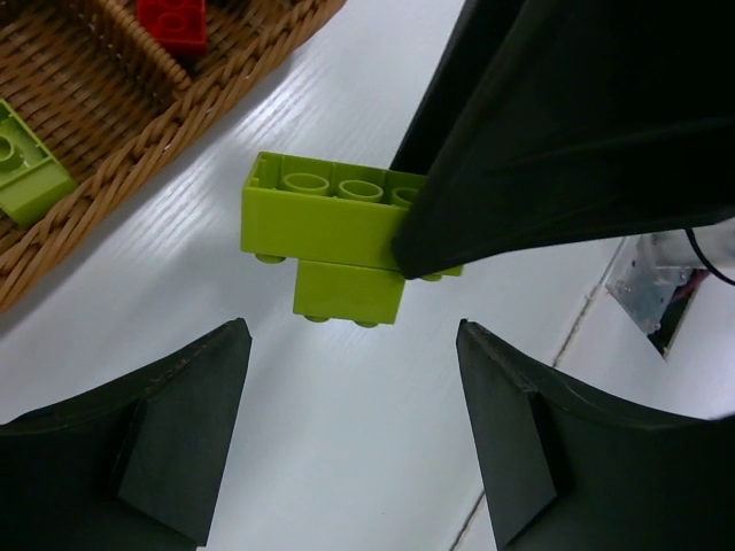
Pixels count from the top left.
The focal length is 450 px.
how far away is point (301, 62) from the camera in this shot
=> About 11.5 inches
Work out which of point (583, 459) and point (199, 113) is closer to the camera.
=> Point (583, 459)
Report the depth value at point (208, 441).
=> About 4.5 inches
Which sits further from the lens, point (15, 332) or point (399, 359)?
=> Point (399, 359)
